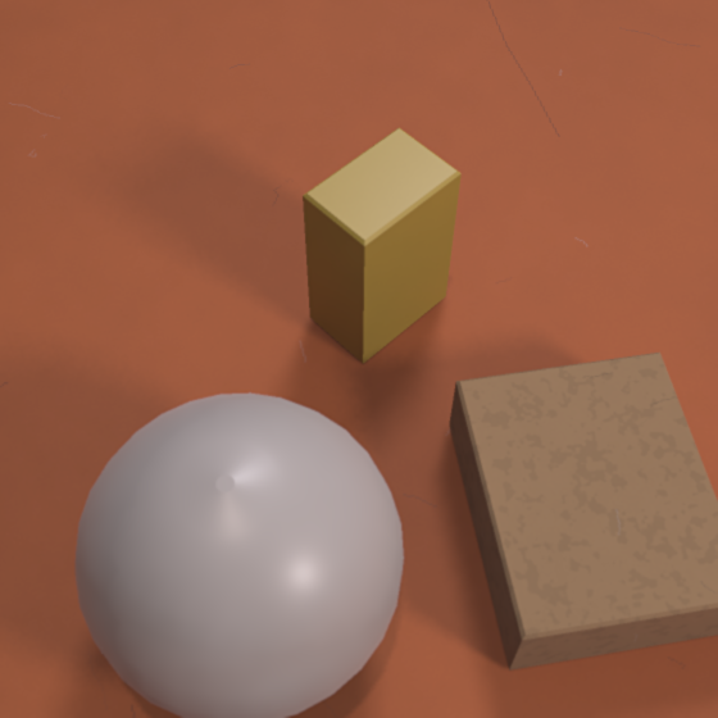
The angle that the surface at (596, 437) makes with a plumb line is 90 deg.
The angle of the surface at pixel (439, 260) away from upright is 0 deg.
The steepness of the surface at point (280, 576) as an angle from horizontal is 36 deg.
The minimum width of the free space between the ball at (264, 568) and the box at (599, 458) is 0.02 m.
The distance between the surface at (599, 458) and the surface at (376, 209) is 0.08 m.
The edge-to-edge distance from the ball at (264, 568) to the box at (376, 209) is 0.04 m.
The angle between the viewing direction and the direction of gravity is 33 deg.
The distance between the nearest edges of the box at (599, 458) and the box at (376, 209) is 0.03 m.
